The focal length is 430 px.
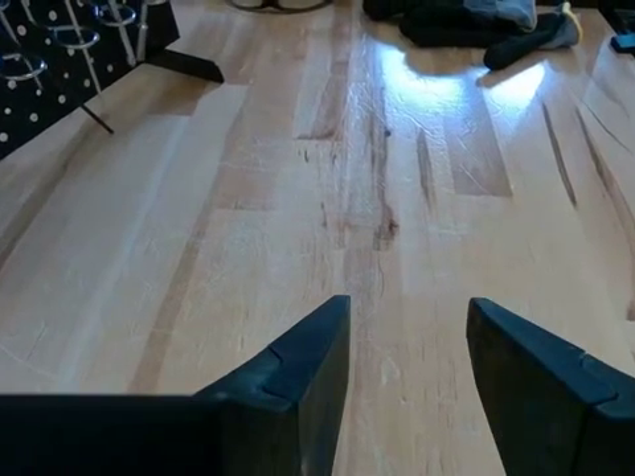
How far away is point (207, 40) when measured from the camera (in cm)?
47.1

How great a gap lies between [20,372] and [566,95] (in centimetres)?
47.8

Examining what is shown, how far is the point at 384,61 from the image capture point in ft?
1.44

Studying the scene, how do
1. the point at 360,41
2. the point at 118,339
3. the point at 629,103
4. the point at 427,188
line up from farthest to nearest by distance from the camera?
the point at 360,41, the point at 629,103, the point at 427,188, the point at 118,339

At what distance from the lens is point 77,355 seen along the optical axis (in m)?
0.24

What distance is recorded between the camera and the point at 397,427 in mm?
210

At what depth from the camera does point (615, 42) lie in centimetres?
45.4

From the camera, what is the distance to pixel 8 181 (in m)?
0.34

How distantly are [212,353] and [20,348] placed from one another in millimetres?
104

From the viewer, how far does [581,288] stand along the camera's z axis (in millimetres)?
256

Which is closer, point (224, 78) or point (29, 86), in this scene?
point (29, 86)

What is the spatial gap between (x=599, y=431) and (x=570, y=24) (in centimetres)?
52.9

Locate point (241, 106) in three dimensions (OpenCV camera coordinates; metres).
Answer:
(-0.067, -0.117, 0.390)

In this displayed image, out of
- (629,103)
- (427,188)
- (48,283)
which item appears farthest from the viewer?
(629,103)

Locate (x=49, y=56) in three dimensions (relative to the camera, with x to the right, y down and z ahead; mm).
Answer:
(-192, -132, 328)

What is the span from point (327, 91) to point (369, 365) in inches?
10.66

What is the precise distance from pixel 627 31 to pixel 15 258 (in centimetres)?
65.5

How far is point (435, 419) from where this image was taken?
0.692 feet

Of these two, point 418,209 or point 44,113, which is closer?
point 418,209

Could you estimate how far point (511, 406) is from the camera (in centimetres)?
7.5

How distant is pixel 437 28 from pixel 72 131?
36.4cm

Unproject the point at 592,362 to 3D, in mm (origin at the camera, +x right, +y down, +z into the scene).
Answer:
(45, 20, 65)

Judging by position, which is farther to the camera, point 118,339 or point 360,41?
point 360,41
